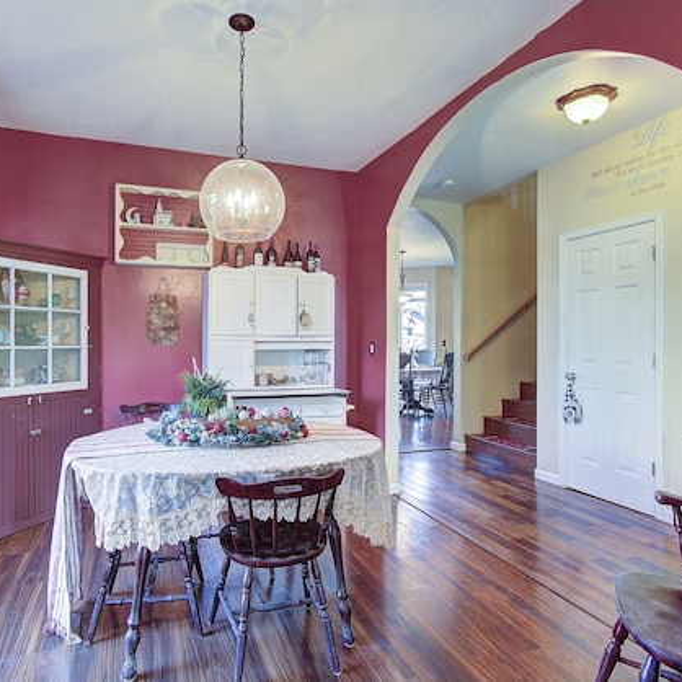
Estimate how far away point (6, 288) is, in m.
3.34
